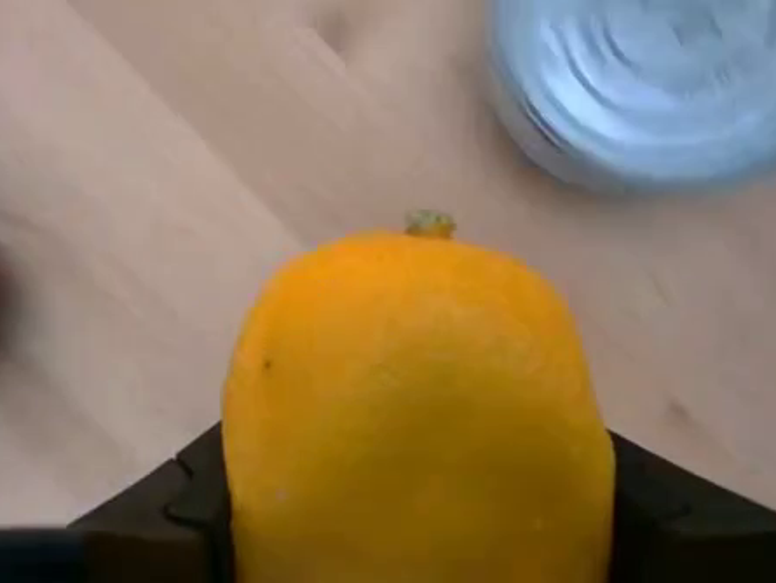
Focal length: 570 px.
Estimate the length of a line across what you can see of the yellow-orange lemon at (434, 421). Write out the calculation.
True span ~ 4.9 cm
Edges: (222, 421), (600, 421)
Apparent span = 600 - 222 = 378 px
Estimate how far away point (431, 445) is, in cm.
6.5
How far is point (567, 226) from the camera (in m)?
0.162
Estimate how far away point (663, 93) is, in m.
0.127
